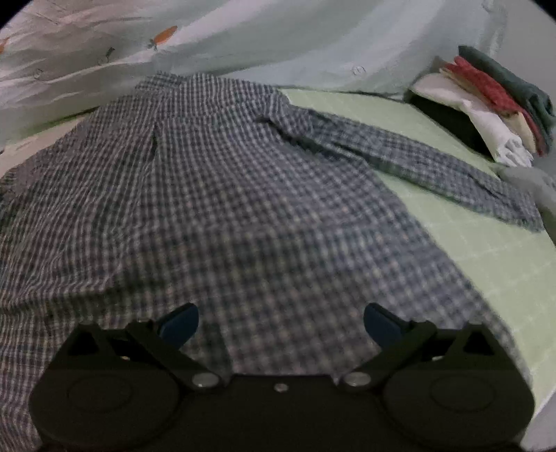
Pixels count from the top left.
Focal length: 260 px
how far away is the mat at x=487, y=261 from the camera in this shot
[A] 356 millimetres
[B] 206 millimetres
[B] 206 millimetres
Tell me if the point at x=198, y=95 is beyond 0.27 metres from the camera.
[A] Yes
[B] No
[A] Yes
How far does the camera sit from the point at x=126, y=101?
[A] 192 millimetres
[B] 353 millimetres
[B] 353 millimetres
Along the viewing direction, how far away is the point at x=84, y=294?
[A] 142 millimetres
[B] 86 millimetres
[A] 142 millimetres
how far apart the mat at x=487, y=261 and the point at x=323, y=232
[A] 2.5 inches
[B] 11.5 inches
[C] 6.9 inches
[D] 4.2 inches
[C] 6.9 inches
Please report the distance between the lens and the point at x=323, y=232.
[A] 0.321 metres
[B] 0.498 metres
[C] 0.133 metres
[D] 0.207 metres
[D] 0.207 metres
